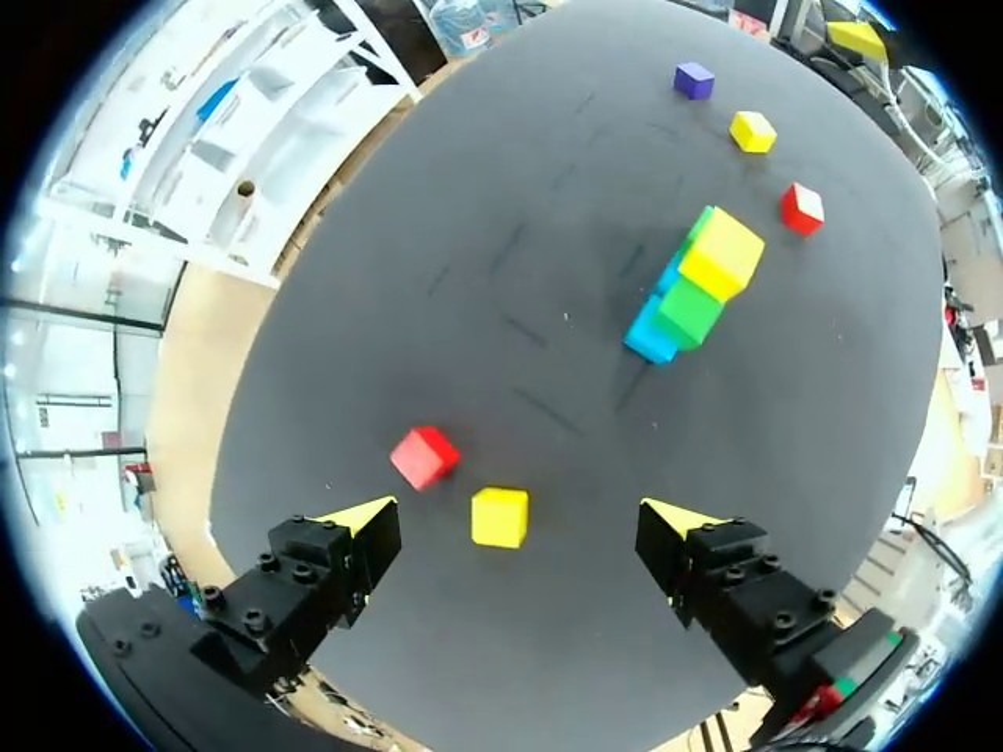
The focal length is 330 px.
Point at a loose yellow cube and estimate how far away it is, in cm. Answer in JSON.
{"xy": [499, 519], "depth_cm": 19.5}
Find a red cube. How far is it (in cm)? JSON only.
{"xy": [425, 455], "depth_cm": 20.7}
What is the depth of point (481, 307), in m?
0.234
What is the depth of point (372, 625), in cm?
24.2
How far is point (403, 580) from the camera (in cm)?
23.7
